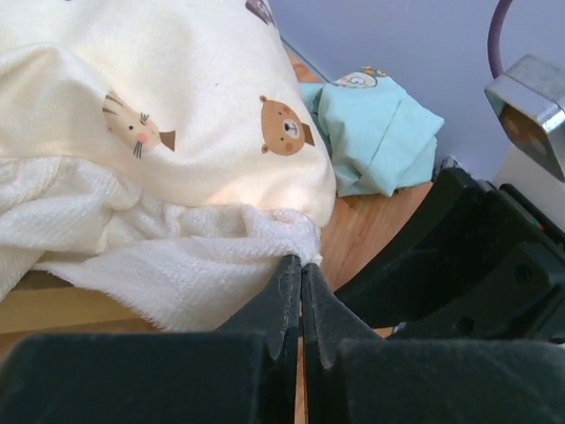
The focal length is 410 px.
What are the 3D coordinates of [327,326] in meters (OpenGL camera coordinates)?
(0.010, -0.024, -0.085)

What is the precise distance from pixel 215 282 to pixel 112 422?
0.112 metres

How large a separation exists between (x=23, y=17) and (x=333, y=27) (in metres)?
0.521

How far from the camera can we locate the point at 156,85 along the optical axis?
0.177 meters

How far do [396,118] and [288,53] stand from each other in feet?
0.655

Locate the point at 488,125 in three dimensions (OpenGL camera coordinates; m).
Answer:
(0.306, 0.128, -0.594)

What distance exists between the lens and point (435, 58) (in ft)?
1.886

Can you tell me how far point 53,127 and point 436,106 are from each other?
0.572m

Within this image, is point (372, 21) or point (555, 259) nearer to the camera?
point (555, 259)

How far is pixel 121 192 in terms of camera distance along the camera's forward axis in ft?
0.547

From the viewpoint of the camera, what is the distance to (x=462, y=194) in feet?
0.645

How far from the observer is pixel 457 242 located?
0.211 m

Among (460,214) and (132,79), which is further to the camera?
(460,214)

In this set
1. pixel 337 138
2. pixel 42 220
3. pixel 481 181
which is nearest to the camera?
pixel 42 220

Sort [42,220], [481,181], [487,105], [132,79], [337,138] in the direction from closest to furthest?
[42,220]
[132,79]
[481,181]
[337,138]
[487,105]

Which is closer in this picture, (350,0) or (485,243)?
(485,243)

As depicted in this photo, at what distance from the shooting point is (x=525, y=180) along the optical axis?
0.184 meters

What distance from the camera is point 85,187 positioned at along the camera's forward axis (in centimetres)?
16.2

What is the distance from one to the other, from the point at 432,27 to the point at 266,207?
500mm

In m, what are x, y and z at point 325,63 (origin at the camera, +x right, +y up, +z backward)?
(0.069, 0.235, -0.651)

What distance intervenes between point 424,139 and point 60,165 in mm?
396

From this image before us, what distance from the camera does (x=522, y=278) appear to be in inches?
6.16

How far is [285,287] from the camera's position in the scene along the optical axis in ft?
0.369
